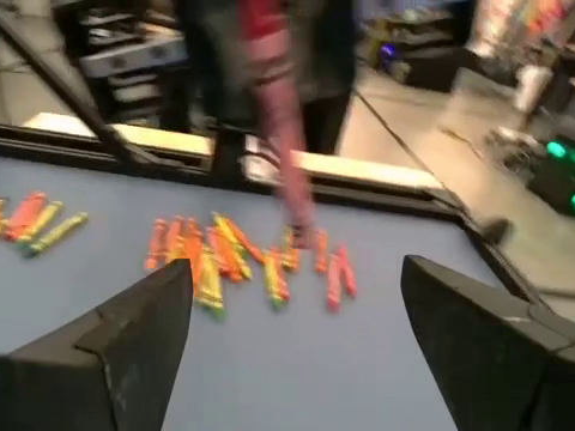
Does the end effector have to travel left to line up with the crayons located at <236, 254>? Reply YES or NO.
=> YES
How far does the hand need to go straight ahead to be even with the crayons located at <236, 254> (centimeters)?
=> 29.7
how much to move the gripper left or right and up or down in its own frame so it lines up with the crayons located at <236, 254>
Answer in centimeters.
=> left by 3.7; down by 14.1
